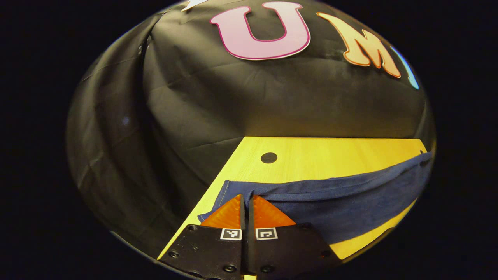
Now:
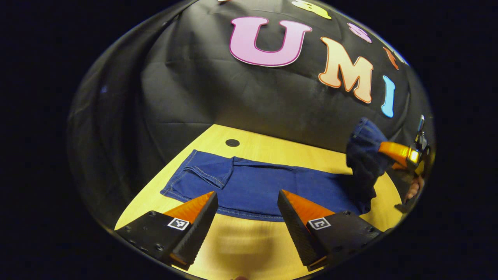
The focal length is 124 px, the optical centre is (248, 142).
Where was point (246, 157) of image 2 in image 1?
[287, 175]
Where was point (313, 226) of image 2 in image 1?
on the gripper
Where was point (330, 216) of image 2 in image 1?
on the gripper
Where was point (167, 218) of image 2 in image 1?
on the gripper
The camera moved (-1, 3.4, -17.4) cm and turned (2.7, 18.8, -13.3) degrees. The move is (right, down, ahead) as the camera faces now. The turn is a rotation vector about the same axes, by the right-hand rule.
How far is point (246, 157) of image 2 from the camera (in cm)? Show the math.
Same point in image 1: (287, 175)
Lens distortion: too large to triangulate
Depth ≈ 40.9 cm
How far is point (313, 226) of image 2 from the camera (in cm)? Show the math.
Same point in image 1: it moves with the camera, so can't triangulate
Depth ≈ 5.8 cm
